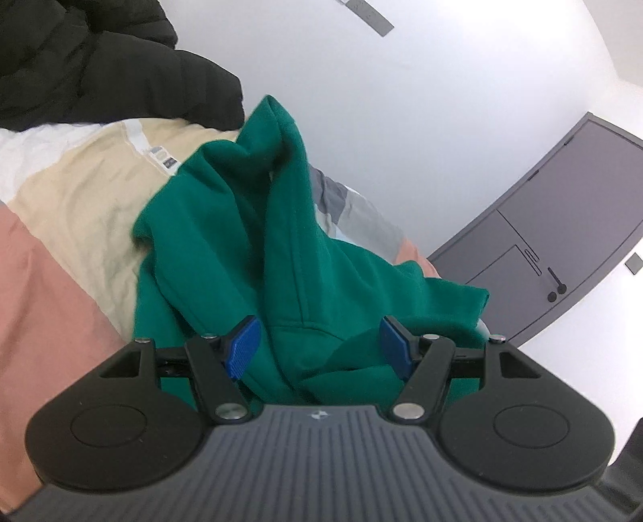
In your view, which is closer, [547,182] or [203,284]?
[203,284]

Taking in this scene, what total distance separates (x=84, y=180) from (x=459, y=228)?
6.443ft

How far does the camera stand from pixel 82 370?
151 mm

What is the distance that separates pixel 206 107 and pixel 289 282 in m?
0.334

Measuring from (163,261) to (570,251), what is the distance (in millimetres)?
1669

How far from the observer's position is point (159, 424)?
0.052 m

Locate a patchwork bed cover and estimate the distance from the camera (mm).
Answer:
(80, 209), 199 mm

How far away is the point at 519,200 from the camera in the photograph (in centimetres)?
162.3

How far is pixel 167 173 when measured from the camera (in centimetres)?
30.6

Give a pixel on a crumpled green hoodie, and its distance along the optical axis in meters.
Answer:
(257, 249), 0.285 meters

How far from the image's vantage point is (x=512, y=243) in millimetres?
1514

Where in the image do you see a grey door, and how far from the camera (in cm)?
(563, 225), 125.1 cm

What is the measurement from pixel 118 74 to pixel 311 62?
123.7 cm

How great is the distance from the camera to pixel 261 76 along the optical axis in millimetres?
1286

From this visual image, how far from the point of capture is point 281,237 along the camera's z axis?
253 mm

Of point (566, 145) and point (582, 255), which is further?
point (566, 145)

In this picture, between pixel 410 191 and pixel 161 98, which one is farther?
pixel 410 191

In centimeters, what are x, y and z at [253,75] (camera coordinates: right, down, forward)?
(-34.8, -91.4, 128.1)

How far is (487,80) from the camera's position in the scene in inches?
48.32

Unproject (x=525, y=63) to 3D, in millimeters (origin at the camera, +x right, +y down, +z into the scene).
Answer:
(1124, -1082, 1114)
